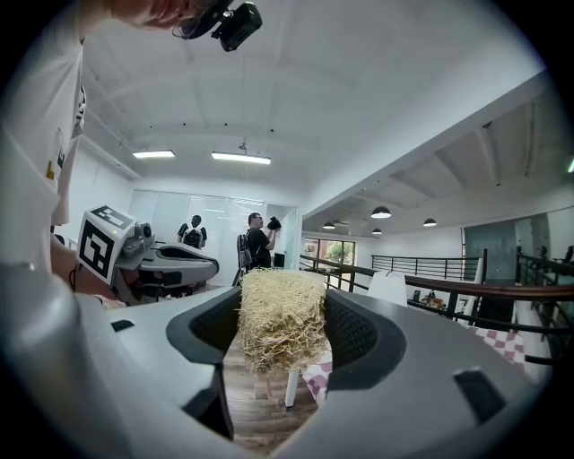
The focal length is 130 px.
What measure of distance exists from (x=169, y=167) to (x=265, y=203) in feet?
10.983

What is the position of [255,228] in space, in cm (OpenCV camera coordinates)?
(-44.2, 3.6, 204.1)

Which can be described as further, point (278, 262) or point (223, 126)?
point (278, 262)

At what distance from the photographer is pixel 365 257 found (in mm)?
7656

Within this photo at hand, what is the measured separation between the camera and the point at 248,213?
3784mm

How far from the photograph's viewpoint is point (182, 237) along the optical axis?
80.47 inches

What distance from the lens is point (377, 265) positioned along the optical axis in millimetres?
7351

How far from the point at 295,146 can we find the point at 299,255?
9.834 ft

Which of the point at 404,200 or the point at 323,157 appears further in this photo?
the point at 404,200

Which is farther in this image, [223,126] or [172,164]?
[172,164]

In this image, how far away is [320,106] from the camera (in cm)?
209.2

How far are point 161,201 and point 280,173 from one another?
145.65 inches

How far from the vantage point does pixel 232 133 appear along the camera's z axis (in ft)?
9.231

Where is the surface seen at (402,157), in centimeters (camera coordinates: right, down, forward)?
(122.5, -71.2, 105.6)

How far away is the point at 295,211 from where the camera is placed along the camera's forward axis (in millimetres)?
4120

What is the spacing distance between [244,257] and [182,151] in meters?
3.971

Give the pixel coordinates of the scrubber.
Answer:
[282,318]

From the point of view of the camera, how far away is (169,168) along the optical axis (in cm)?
331.8
